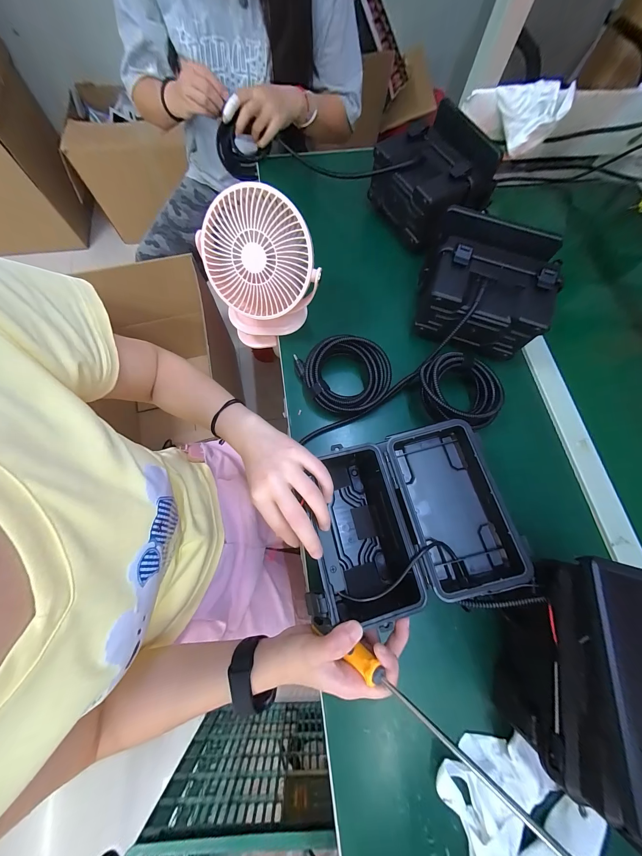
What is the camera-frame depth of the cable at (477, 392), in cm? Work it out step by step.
Edge pixels: (419, 388), (503, 388)
Physical span across the view ≈ 12.1 cm
Apparent span = 503 - 419 = 84 px
Focal length ≈ 270 px
Depth = focal length * physical span / apparent span = 270 * 12.1 / 84 = 38.9 cm
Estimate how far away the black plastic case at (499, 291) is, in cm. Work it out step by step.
Edge pixels: (422, 269), (554, 309)
Physical span across the view ≈ 20.8 cm
Apparent span = sqrt((554 - 422)^2 + (309 - 269)^2) = 138 px
Depth = focal length * physical span / apparent span = 270 * 20.8 / 138 = 40.7 cm
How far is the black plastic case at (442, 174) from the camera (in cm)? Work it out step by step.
Edge pixels: (377, 211), (486, 136)
Physical span across the view ≈ 23.8 cm
Apparent span = sqrt((486 - 377)^2 + (211 - 136)^2) = 132 px
Depth = focal length * physical span / apparent span = 270 * 23.8 / 132 = 48.7 cm
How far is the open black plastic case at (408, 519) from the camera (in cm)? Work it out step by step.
Edge pixels: (305, 596), (520, 537)
Physical span across the view ≈ 26.6 cm
Apparent span = sqrt((520 - 305)^2 + (596 - 537)^2) = 223 px
Depth = focal length * physical span / apparent span = 270 * 26.6 / 223 = 32.2 cm
